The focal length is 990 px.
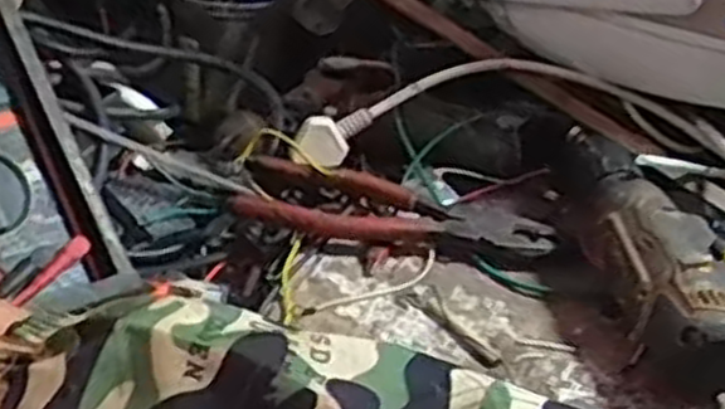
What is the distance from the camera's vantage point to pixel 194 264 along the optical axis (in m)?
0.571

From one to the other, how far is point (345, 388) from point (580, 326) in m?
0.206

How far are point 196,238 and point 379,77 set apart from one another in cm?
19.2

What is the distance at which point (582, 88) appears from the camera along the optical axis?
0.625m

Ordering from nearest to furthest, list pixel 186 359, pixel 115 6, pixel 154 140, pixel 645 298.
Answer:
pixel 186 359 < pixel 645 298 < pixel 154 140 < pixel 115 6

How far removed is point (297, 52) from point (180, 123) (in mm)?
96

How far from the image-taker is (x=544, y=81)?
2.051 feet

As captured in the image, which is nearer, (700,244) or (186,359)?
(186,359)

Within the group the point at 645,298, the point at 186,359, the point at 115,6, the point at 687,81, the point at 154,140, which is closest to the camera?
the point at 186,359

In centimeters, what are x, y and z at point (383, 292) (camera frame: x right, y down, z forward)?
(1.1, 4.8, 53.6)

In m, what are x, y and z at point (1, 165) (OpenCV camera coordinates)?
(-0.179, -0.019, 0.493)

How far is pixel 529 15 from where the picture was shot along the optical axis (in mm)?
619

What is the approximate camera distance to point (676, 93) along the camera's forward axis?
0.601 m

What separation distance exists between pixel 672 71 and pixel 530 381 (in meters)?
0.223

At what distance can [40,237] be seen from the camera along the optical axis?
48.9 cm

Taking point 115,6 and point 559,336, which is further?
point 115,6

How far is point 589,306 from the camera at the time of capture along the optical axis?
0.550 m

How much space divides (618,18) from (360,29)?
0.223 metres

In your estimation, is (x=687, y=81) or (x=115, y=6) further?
(x=115, y=6)

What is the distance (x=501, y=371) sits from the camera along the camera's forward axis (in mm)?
493

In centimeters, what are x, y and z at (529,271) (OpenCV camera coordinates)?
(9.5, 3.8, 55.9)

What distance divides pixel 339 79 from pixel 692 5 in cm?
25.1

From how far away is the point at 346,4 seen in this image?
2.383 feet
